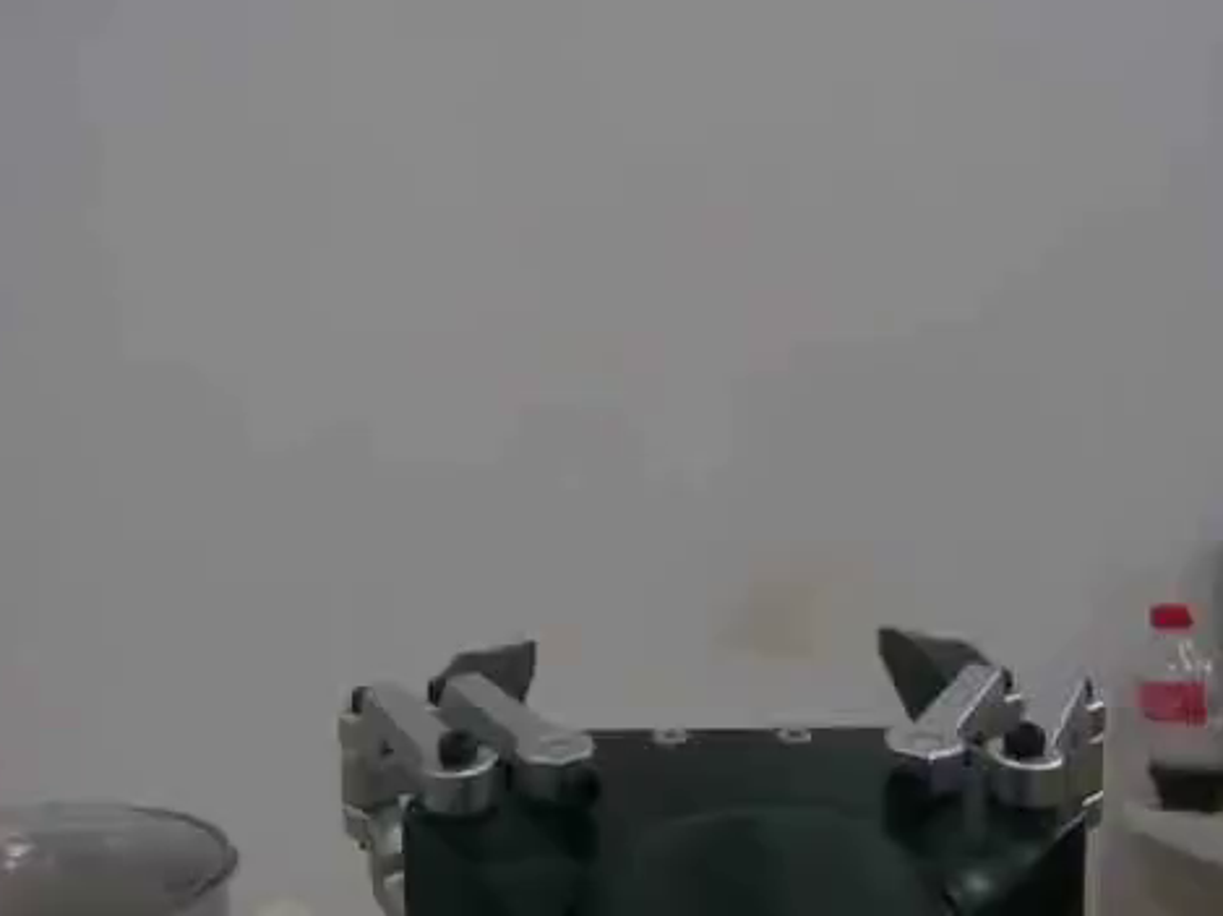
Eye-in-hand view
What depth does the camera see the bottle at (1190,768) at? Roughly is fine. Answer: Roughly 28 inches
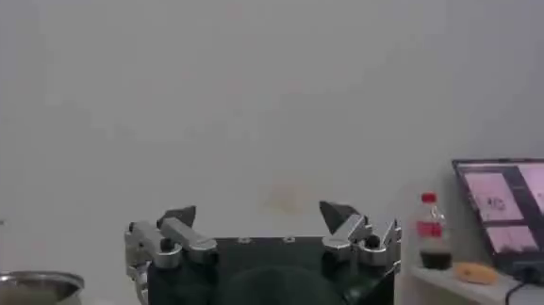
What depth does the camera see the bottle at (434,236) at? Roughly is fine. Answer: Roughly 28 inches
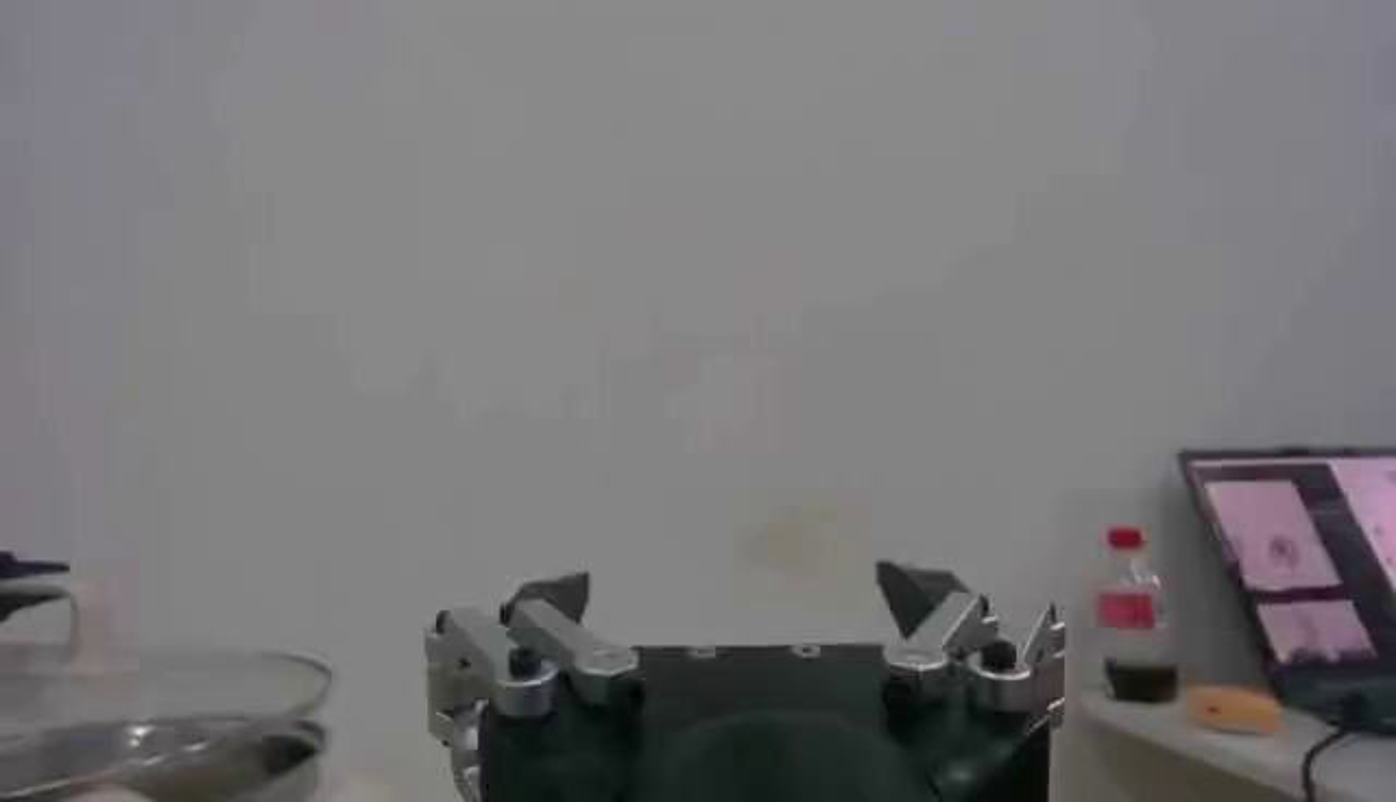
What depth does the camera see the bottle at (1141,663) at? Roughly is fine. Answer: Roughly 28 inches
